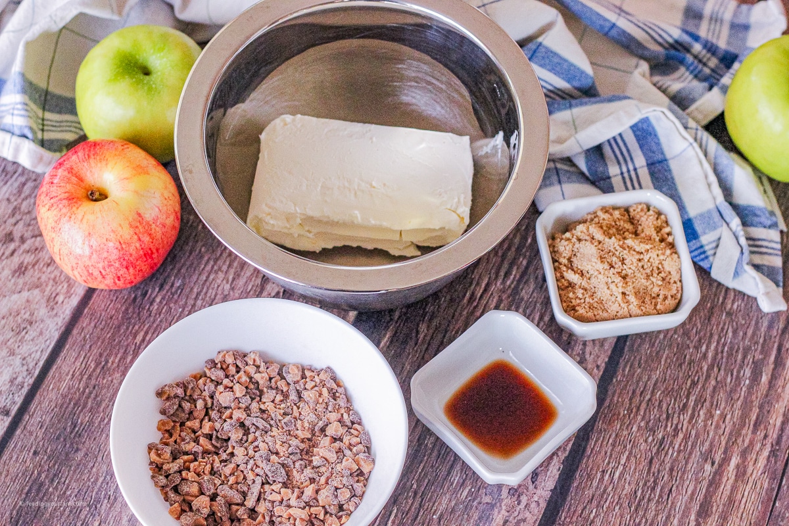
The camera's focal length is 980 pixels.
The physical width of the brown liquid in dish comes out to 5.6 centimeters.
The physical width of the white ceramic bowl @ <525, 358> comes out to 8.8 centimeters.
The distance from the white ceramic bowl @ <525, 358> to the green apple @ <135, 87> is 25.0 centimeters.
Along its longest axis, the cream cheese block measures 11.1 centimeters.
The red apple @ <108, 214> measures 7.6 centimeters across.
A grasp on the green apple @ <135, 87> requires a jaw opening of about 6.5 centimeters.
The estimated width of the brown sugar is 6.5 centimeters.
